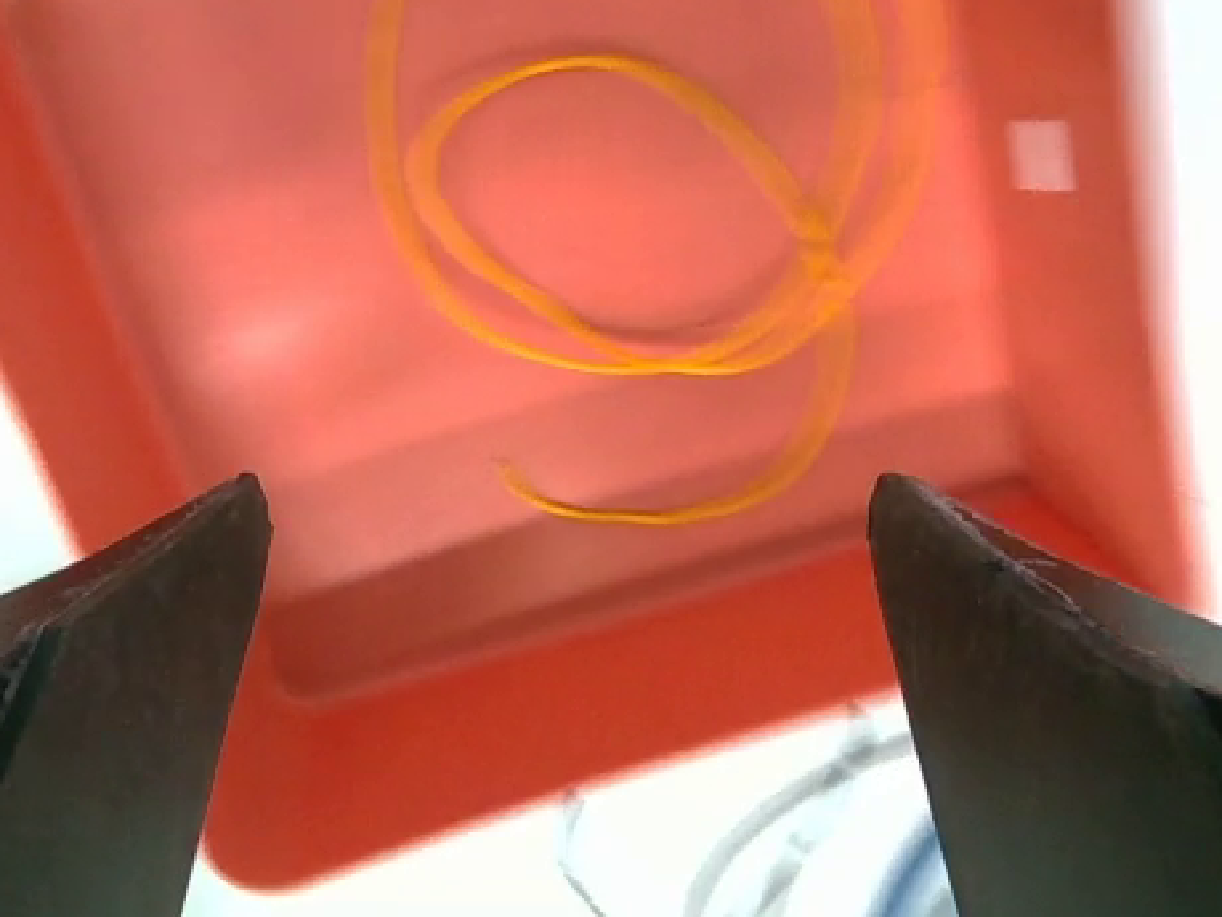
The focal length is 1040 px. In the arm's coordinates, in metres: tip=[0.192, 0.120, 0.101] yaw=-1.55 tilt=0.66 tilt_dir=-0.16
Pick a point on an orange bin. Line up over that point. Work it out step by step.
Orange bin: pixel (147, 51)
Where the gripper would land: (515, 368)
Offset right in the image ≈ -0.072 m
Offset up in the image ≈ 0.068 m
Image right, in the arm's axes = (cos(yaw), sin(yaw)) = (cos(-1.55), sin(-1.55)) = (0.021, -1.000)
Image up, in the arm's axes = (-sin(yaw), cos(yaw)) = (1.000, 0.021)
Move = offset right · image right + offset up · image up = -0.072 · (0.021, -1.000) + 0.068 · (1.000, 0.021) = (0.066, 0.073) m
Goal = tip + move = (0.192, 0.120) + (0.066, 0.073) = (0.258, 0.193) m
Distance to move = √(0.066² + 0.073²) = 0.098 m
Already lined up (within 0.02 m)? 0.098 ≥ 0.02, so no
